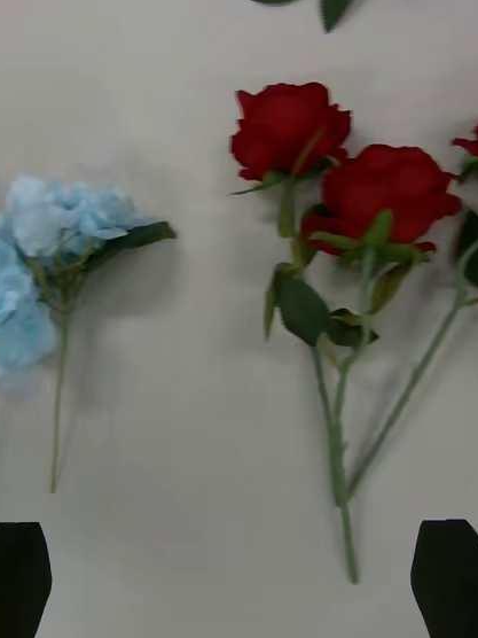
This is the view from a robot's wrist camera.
[INFO] depth difference (the surface at <201, 5> farther than the surface at <439, 225>): 6.7 centimeters
[INFO] more distant: the surface at <77, 271> or the surface at <93, 20>: the surface at <93, 20>
[INFO] farther from lens, the surface at <241, 396> or the surface at <410, 236>: the surface at <241, 396>
[INFO] depth of the surface at <248, 75>: 37.7 centimeters
